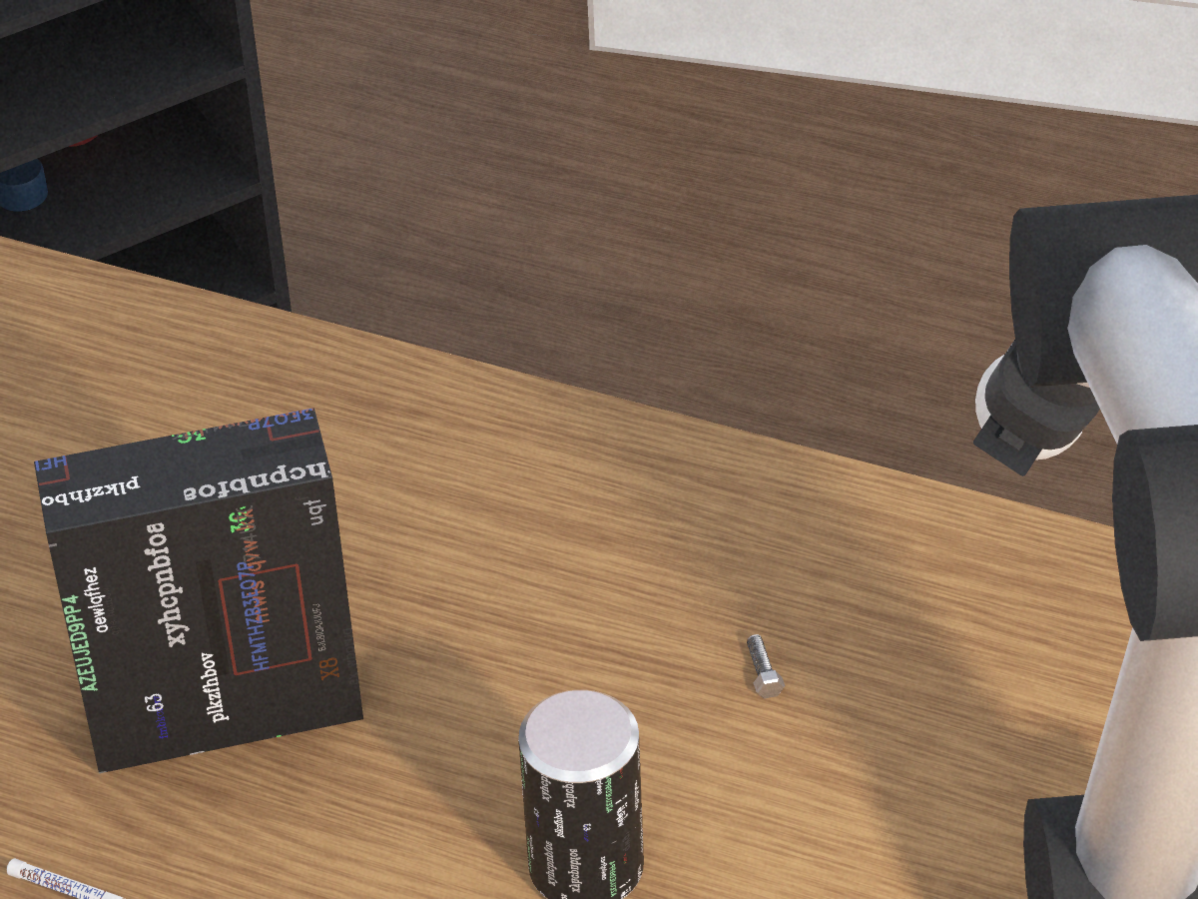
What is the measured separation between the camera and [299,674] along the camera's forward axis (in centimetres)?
191.8

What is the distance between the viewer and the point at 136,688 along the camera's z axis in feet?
6.21

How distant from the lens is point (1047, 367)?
1640mm

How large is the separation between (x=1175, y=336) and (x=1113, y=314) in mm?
56

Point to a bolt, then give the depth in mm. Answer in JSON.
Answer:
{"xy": [764, 669], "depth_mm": 1962}

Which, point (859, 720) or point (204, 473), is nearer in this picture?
point (204, 473)

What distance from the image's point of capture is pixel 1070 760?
191.9 cm

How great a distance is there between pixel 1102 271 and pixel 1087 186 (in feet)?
6.04

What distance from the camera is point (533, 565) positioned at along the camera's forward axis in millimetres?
2045

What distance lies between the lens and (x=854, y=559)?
2.04 meters

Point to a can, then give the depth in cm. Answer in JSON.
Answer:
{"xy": [582, 796], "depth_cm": 177.6}

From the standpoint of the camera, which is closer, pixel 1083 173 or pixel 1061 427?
pixel 1061 427

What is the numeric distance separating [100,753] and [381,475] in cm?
28.8

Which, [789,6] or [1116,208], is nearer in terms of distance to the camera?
[1116,208]

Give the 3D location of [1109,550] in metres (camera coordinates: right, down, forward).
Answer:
(0.318, 0.063, 2.037)

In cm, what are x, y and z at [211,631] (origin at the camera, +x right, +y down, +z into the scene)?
(-22.3, 10.5, 187.5)

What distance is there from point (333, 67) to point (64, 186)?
63.7 centimetres

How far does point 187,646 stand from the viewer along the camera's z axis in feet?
6.16

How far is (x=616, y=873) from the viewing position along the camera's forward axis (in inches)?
72.15
